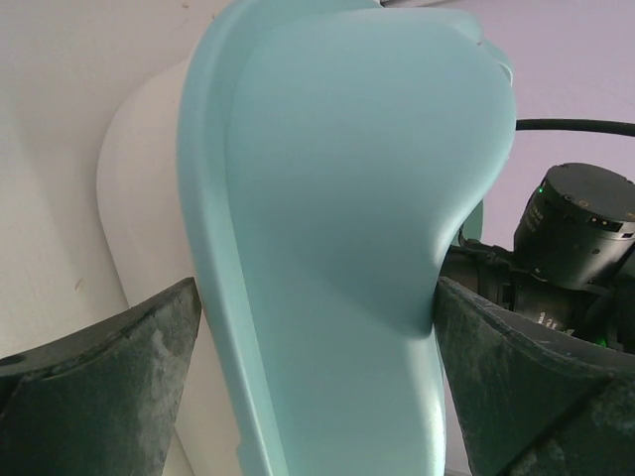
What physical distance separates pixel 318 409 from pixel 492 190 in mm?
640

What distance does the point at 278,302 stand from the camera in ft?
0.461

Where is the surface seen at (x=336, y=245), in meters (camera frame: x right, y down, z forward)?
(0.006, 0.002, 0.137)

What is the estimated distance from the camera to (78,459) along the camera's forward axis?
0.246ft

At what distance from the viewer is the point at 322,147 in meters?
0.134

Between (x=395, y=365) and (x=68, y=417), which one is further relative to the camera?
(x=395, y=365)

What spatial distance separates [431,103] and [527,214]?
0.440ft

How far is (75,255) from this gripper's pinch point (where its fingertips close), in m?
0.116

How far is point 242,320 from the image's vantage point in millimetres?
133

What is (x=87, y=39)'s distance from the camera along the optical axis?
0.594ft

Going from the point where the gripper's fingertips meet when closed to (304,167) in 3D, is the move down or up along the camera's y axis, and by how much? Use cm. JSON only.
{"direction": "up", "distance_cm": 4.3}

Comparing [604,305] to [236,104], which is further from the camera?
[604,305]

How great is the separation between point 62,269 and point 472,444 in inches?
7.04

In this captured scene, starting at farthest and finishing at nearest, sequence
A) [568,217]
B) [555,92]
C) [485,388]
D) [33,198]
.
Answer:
1. [555,92]
2. [568,217]
3. [33,198]
4. [485,388]

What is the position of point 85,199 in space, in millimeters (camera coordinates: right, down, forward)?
(-112, -19, 182)

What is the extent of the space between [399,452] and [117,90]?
0.216m

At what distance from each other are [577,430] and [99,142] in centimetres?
21.1

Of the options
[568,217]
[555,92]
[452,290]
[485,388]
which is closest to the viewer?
[485,388]

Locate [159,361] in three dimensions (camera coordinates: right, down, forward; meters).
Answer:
(-0.046, 0.035, 0.110)

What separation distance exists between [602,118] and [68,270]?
72.2cm

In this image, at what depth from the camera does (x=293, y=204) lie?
135mm

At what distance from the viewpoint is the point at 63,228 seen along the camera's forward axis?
0.173 metres

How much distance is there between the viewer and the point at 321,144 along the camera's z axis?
13.4 cm

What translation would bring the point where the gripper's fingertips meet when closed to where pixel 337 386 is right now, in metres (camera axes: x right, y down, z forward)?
(0.009, 0.039, 0.000)

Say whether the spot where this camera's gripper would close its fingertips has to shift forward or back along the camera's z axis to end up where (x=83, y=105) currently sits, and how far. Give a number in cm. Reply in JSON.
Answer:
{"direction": "forward", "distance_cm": 3.1}

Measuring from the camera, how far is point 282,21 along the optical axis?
0.147 m
